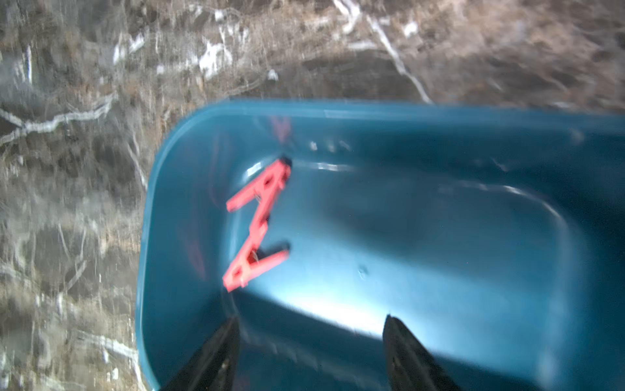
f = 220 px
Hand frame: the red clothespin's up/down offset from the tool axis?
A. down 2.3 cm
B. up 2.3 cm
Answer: B
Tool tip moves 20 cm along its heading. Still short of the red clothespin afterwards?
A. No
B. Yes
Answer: A
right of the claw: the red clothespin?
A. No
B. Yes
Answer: A
